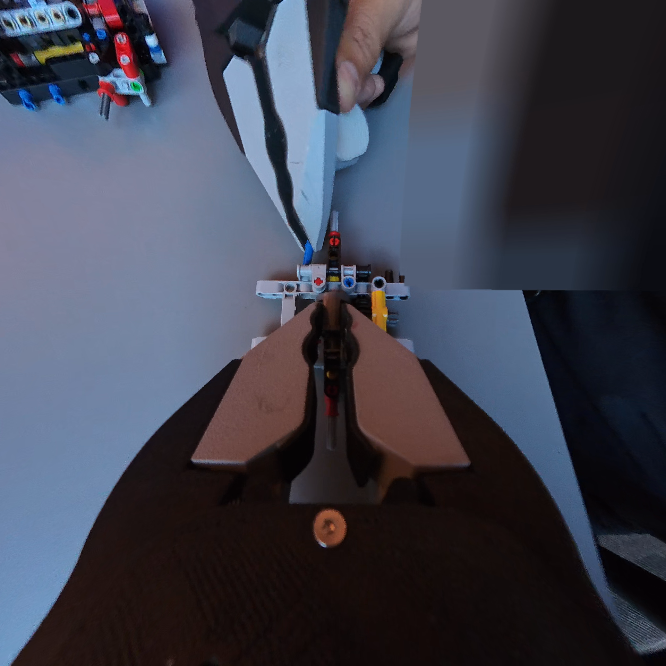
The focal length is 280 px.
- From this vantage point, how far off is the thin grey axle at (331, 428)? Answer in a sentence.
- It's about 5.6 inches away.
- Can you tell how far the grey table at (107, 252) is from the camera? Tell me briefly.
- Somewhere near 6.3 inches.
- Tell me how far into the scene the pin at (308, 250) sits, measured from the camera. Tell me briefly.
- Roughly 6.4 inches from the viewpoint.
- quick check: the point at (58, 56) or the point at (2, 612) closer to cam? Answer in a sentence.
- I'd say the point at (2, 612).
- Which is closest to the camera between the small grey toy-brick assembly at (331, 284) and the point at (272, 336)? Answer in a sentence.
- The point at (272, 336) is closest.
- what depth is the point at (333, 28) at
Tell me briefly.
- Maybe 4.4 inches.
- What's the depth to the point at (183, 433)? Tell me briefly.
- Looks like 2.8 inches.
